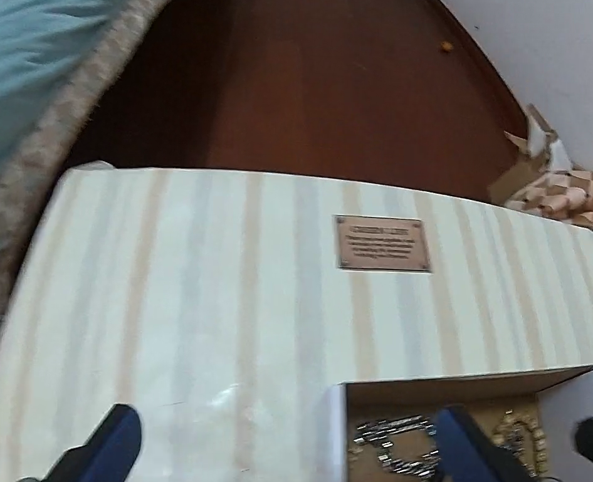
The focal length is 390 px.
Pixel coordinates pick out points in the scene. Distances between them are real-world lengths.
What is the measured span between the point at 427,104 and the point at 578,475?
1203mm

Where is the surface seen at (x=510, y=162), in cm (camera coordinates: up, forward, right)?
(27.2, 107.4, 67.5)

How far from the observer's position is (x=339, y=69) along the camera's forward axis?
4.058 feet

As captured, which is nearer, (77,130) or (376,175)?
(77,130)

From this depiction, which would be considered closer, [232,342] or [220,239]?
[232,342]

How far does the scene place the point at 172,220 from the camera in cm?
29.7

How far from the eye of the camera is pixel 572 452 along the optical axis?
182 mm

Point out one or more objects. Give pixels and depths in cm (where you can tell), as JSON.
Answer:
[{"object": "brown plaque", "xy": [382, 242], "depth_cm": 29.9}, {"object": "chain", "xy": [384, 440]}]

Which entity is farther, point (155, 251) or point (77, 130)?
point (77, 130)

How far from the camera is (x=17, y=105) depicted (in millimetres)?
296

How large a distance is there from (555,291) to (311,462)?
0.258 metres

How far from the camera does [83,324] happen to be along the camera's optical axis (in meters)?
0.244

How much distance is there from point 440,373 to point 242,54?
4.275ft

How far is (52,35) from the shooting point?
0.336m

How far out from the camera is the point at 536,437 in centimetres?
21.2

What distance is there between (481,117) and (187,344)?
1.286 metres

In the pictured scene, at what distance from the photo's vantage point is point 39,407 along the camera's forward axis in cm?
20.6

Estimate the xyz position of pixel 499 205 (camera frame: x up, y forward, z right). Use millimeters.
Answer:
(94, 782, 457)
